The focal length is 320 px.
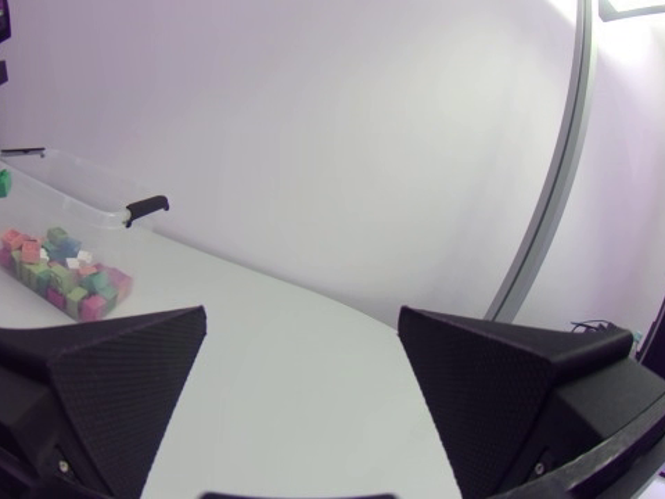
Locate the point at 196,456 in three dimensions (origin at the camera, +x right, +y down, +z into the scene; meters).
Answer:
(-0.132, 0.214, 0.248)

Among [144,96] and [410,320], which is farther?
[144,96]

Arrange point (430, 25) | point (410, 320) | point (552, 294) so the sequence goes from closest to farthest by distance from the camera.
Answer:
point (410, 320) < point (430, 25) < point (552, 294)

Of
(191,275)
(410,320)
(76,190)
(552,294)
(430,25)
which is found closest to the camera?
(410,320)

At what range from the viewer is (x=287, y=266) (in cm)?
80.0

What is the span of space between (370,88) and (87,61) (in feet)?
2.547

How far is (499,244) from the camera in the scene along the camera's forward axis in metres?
0.867

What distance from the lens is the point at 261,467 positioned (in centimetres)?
27.2

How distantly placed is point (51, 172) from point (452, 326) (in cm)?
63.0

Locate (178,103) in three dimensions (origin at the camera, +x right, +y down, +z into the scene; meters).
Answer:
(-0.369, -0.353, 0.637)

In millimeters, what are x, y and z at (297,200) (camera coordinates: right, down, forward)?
(-85, -119, 753)

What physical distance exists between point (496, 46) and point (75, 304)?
110.9cm

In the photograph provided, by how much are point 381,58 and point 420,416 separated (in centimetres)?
77.3

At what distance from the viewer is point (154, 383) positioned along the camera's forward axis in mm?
71

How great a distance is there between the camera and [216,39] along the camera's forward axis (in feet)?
1.965

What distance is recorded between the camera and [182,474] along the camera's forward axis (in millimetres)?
220

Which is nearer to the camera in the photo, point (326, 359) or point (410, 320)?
point (410, 320)

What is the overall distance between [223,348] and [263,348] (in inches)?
2.79

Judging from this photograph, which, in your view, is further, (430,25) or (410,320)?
(430,25)

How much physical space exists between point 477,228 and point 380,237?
0.297 meters

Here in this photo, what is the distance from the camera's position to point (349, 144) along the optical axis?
2.386ft

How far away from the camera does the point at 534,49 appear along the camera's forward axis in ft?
2.248

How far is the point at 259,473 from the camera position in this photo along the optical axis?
26.5 centimetres
